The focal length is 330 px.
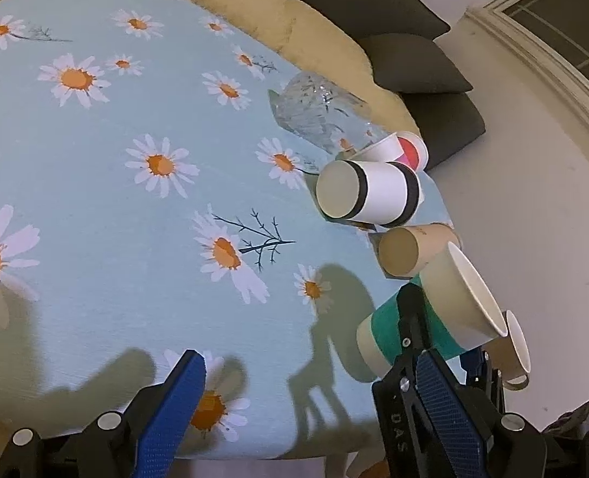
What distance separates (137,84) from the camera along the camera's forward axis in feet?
0.768

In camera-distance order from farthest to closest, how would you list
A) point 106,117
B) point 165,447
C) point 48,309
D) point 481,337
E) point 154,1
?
1. point 154,1
2. point 106,117
3. point 481,337
4. point 48,309
5. point 165,447

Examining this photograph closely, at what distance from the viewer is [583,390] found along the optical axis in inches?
19.40

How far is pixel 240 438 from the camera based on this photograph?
156 millimetres

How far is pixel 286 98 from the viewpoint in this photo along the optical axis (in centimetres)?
35.1

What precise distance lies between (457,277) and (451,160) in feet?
3.354

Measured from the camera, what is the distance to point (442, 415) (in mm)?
86

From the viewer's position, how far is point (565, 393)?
528 mm

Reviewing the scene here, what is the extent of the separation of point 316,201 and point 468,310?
0.187 metres

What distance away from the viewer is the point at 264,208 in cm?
26.3

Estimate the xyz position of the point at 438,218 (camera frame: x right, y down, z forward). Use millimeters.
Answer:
(268, -41, 586)

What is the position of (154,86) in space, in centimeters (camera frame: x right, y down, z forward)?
(-12.0, -13.2, 24.7)

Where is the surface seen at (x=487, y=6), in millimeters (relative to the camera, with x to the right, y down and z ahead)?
(878, -1139, 1100)

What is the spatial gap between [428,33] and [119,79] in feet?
4.358

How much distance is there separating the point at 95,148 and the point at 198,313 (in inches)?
4.90

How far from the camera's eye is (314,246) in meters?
0.283

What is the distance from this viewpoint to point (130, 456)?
0.204 ft

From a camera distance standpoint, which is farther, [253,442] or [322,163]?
[322,163]

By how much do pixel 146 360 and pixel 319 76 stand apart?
0.319 meters

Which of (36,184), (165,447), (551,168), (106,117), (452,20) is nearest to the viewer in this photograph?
(165,447)

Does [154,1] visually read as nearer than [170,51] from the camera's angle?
No

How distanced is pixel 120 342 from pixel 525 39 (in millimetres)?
1496

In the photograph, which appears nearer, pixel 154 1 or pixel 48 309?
pixel 48 309
